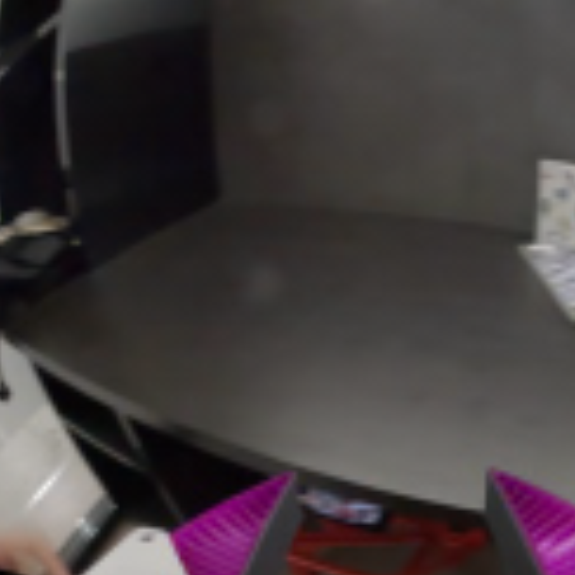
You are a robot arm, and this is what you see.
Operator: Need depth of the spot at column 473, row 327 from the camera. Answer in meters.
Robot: 0.416 m or so.
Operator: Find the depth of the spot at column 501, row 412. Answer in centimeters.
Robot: 29.7 cm, roughly.
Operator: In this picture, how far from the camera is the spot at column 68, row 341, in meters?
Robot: The depth is 0.483 m.
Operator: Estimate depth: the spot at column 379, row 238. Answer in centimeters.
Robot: Roughly 67.7 cm from the viewpoint.
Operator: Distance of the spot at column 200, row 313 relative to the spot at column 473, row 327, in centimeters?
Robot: I get 32.3 cm.
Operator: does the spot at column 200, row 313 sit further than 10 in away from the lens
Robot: yes
